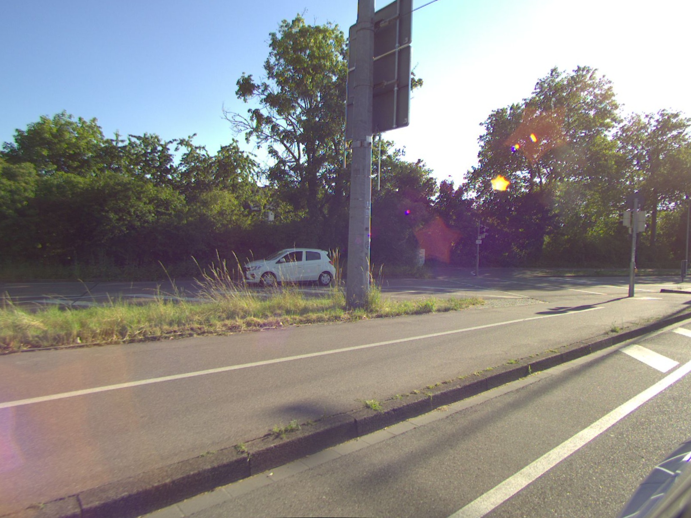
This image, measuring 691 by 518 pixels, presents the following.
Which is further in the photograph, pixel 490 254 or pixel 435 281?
pixel 490 254

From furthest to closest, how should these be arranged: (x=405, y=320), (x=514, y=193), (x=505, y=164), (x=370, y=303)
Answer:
(x=514, y=193), (x=505, y=164), (x=370, y=303), (x=405, y=320)

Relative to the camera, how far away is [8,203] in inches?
668

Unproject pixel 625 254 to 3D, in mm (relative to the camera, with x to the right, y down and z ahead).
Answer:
(26922, -378, 42698)

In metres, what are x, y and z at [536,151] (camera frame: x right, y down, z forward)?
(14.52, -7.90, 33.29)

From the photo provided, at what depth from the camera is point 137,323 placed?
6676mm

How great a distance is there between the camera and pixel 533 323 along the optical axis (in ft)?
27.8

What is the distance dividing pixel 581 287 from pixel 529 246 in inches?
760

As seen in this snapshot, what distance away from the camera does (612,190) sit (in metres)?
36.1

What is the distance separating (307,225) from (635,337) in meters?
16.5

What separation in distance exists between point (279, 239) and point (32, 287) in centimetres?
1080

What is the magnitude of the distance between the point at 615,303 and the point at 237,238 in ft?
52.1

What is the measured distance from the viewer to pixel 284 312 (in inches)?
311

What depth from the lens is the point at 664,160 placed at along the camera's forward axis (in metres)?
38.1

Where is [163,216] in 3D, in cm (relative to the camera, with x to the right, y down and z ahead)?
(-837, -188, 1929)

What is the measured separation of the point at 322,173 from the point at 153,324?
1552 cm

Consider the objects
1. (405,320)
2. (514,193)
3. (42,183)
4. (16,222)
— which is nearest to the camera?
(405,320)

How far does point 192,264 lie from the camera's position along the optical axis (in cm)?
1885

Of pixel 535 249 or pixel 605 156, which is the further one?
pixel 535 249

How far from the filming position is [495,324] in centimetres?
821

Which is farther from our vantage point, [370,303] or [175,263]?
[175,263]

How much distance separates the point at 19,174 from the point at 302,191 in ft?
45.0

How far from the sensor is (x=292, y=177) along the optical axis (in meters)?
22.3
